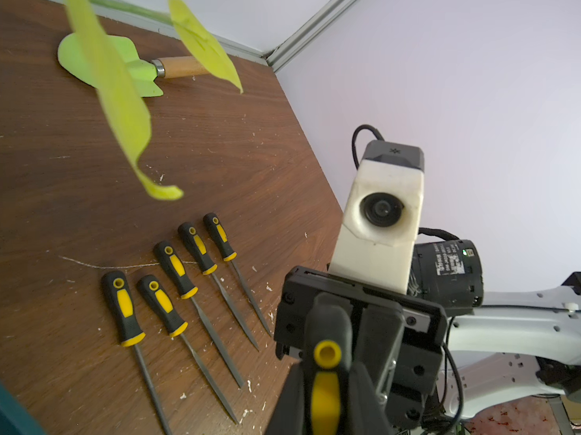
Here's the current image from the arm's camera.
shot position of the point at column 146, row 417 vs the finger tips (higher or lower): lower
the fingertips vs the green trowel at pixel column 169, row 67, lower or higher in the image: lower
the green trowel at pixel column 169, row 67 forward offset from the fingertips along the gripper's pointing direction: 34 centimeters
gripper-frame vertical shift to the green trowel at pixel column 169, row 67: up: 9 centimeters
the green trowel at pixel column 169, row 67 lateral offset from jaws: left: 20 centimeters
